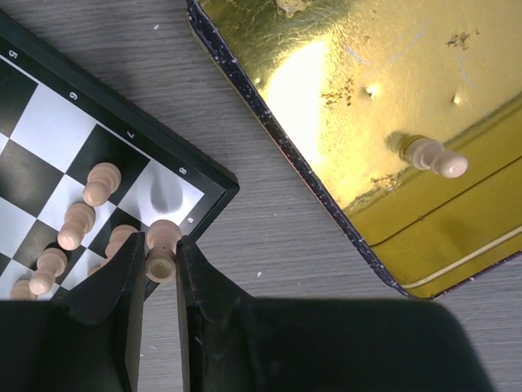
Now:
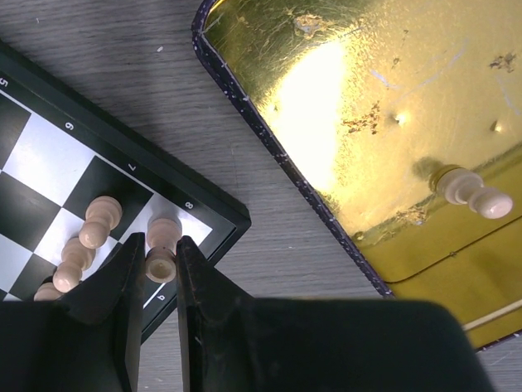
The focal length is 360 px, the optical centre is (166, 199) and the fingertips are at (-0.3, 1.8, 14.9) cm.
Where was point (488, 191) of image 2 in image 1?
[447, 154]
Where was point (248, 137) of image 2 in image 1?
[236, 110]
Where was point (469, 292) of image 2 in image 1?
[433, 249]
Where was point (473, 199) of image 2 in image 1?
[435, 162]
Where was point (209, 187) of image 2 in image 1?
[201, 156]
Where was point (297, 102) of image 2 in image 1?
[280, 76]
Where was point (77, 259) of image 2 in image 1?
[79, 221]
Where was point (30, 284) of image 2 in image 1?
[33, 249]
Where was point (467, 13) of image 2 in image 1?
out of view
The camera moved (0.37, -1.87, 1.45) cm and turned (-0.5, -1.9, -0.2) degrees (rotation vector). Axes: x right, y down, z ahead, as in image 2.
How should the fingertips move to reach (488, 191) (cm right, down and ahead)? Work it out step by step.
In image 1: (447, 154)
Lens distortion: small
Without the rotation = (447, 154) rotated by (0.5, 1.9, 0.2) degrees = (467, 151)
Disparity in y = 151 - 191 = -40 px
Pixels from centre = 151 - 199 = -48 px
Depth = (focal length * move down - pixels from centre * move ahead) / disparity = (360 * (-1.87) - (-48) * 1.45) / (-40) = (-673.2 - (-69.6)) / (-40) = -603.6 / (-40) = 15.1 cm
Right of the camera: about 13.7 cm
Down from the camera: about -0.3 cm
Offset = (right, down, depth) - fingertips = (13.7, -0.3, 15.1) - (-0.3, 1.8, 14.9) = (14.0, -2.1, 0.2) cm
Between the fingers? no
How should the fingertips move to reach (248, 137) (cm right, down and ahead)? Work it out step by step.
In image 1: (236, 110)
Lens distortion: small
Without the rotation = (236, 110) rotated by (0.5, 1.9, 0.2) degrees = (249, 106)
Disparity in y = 106 - 137 = -31 px
Pixels from centre = 106 - 199 = -93 px
Depth = (focal length * move down - pixels from centre * move ahead) / disparity = (360 * (-1.87) - (-93) * 1.45) / (-31) = (-673.2 - (-134.85)) / (-31) = -538.35 / (-31) = 17.4 cm
Right of the camera = (x - centre x) * depth / focal length = (248 - 166) * 17.4 / 360 = 4.0 cm
Down from the camera = (y - centre y) * depth / focal length = (137 - 199) * 17.4 / 360 = -3.0 cm
Offset = (right, down, depth) - fingertips = (4.0, -3.0, 17.4) - (-0.3, 1.8, 14.9) = (4.3, -4.8, 2.5) cm
Between the fingers? no
